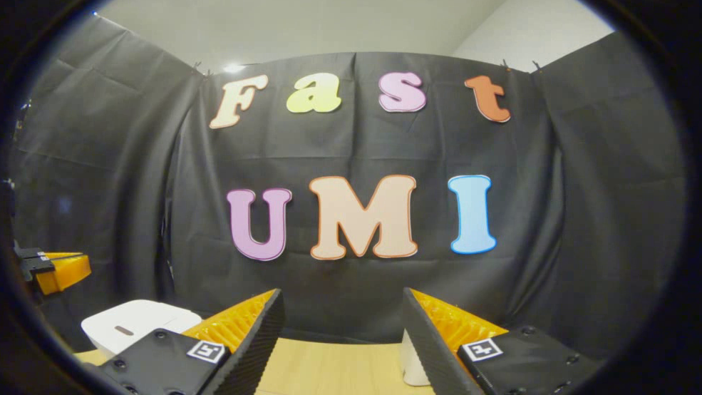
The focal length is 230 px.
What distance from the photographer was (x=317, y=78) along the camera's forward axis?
35.02 inches

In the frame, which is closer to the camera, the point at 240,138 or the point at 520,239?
the point at 520,239

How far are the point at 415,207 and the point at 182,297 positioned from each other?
98.9cm

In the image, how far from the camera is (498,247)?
670 mm

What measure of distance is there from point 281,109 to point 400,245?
29.55 inches

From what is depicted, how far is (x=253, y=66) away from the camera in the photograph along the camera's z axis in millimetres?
890

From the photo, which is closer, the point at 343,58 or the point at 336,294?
the point at 336,294

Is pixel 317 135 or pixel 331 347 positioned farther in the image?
pixel 317 135

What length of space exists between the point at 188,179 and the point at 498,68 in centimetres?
173.8

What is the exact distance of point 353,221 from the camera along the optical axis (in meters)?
0.764

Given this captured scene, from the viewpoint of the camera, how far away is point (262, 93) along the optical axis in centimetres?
85.8

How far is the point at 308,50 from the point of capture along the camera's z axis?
196.6 centimetres

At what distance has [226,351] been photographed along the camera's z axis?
0.062 metres

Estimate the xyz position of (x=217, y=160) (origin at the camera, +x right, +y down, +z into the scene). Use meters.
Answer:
(-0.505, -0.160, 0.749)

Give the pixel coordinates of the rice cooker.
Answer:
[130,324]

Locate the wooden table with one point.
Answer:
(346, 373)

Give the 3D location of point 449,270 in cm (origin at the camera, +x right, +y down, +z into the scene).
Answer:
(33.6, 28.0, 69.1)

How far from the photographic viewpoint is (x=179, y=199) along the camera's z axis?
669 mm

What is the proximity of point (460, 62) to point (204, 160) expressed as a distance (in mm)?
1406
